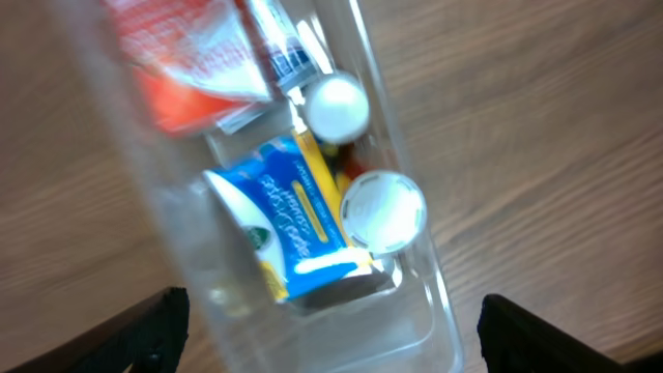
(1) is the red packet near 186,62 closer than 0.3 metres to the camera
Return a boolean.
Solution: true
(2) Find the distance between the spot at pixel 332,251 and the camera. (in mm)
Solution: roughly 239 millimetres
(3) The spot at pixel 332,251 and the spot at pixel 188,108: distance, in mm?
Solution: roughly 131 millimetres
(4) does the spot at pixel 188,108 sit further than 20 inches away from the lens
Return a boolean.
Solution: false
